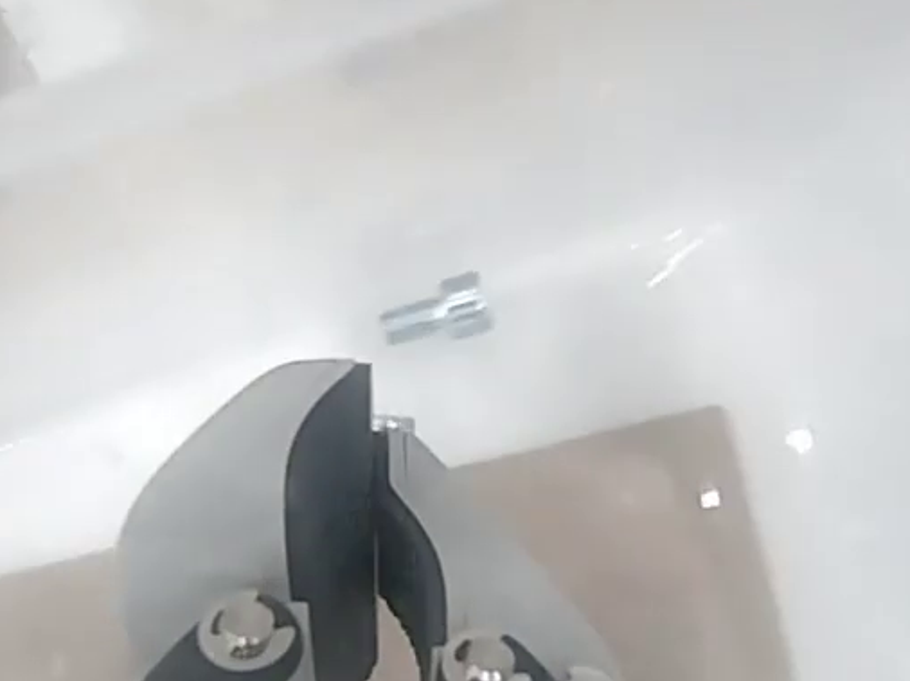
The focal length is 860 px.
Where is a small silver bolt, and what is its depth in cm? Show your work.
Location: (437, 324)
Edges: (383, 332), (486, 298)
Size in the image = √((486 − 383)² + (332 − 298)²) = 108 px
True size ≈ 2.3 cm
Depth = focal length × true size ÷ size in the image = 860 × 2.3 ÷ 108 = 18.3 cm
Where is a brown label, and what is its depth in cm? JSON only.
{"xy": [617, 577], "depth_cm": 17.5}
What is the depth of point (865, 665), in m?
0.173
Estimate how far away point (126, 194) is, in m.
0.185
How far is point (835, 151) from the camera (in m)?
0.182
